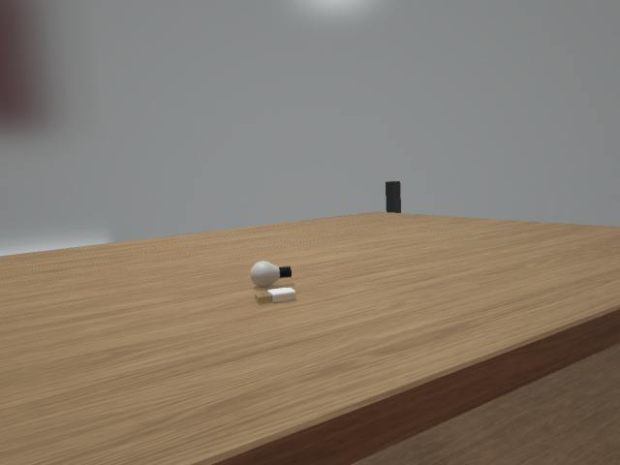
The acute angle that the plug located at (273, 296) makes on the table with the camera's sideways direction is 19 deg.
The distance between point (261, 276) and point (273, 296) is 0.055 m.
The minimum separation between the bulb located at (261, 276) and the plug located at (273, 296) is 0.035 m.
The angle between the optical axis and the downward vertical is 83 deg.
